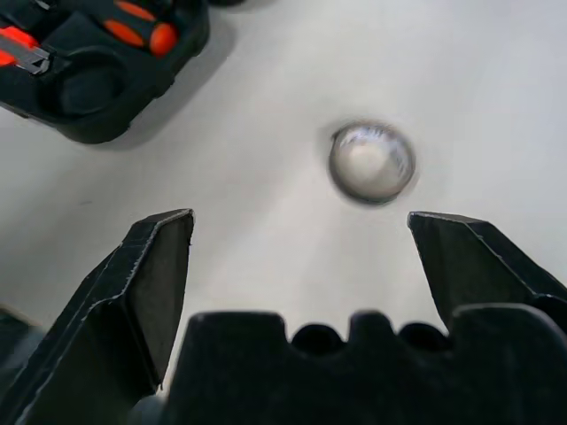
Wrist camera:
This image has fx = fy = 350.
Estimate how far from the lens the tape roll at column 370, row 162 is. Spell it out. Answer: two hundred sixteen millimetres
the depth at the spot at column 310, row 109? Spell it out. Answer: two hundred thirty-eight millimetres
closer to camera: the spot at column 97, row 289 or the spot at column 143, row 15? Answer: the spot at column 97, row 289
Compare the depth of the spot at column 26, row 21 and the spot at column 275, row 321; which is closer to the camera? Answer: the spot at column 275, row 321
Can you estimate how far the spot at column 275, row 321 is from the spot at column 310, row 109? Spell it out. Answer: two hundred three millimetres
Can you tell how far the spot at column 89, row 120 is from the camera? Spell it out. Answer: two hundred nine millimetres
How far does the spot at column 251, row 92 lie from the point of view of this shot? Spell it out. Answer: two hundred forty millimetres
